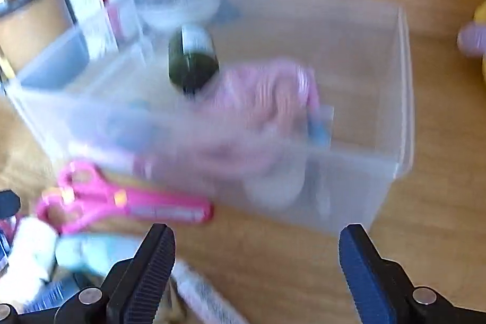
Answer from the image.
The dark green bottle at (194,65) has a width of 4 centimetres.
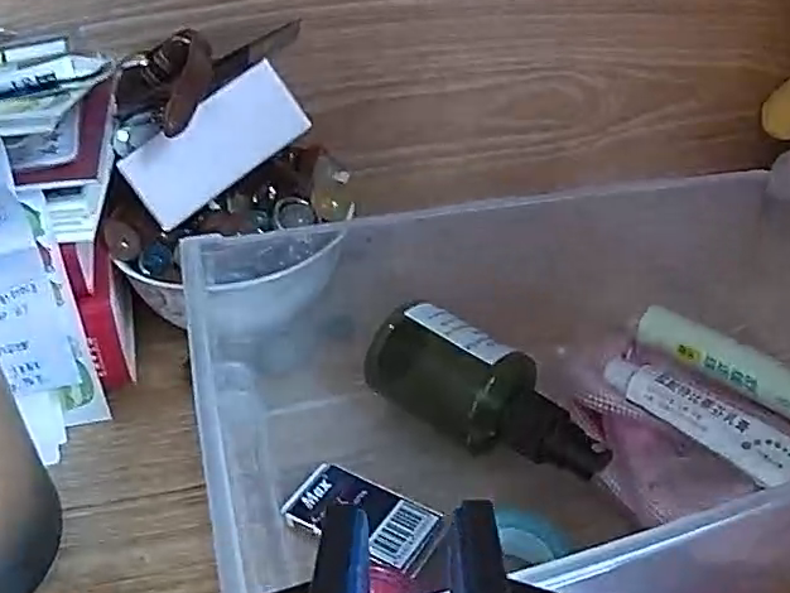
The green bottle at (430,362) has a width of 4 centimetres.
